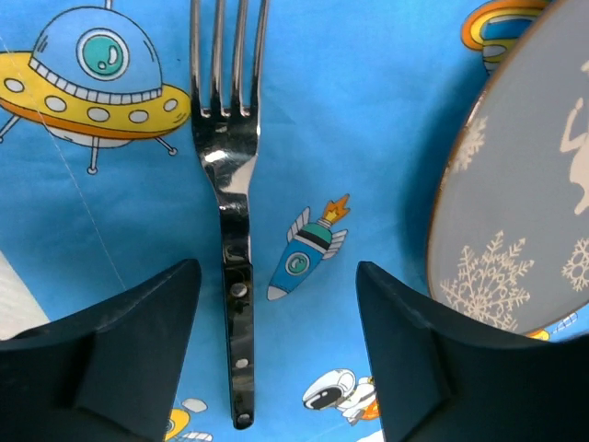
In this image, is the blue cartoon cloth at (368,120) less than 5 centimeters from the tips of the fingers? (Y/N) N
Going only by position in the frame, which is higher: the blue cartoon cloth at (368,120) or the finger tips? the blue cartoon cloth at (368,120)
